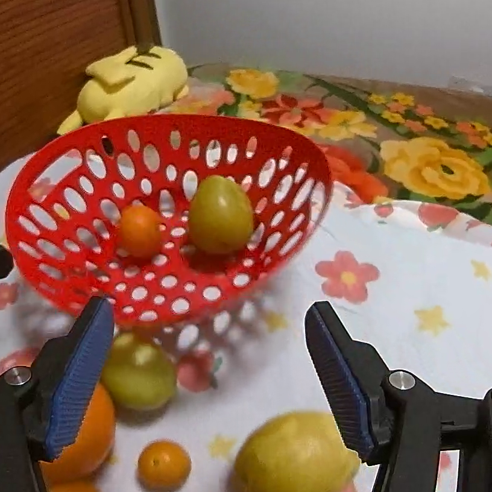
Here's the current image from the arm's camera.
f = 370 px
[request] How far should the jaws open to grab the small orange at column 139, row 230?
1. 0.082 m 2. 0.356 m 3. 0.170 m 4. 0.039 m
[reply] 4
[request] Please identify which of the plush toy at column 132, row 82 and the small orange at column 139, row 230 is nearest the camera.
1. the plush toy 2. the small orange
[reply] 2
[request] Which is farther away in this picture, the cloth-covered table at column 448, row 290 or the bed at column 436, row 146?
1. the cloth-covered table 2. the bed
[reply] 2
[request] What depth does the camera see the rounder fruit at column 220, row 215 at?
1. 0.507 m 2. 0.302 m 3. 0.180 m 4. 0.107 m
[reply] 2
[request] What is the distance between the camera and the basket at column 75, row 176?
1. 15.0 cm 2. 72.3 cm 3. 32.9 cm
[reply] 3
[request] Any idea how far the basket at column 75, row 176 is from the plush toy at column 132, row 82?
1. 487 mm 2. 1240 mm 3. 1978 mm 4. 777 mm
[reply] 4
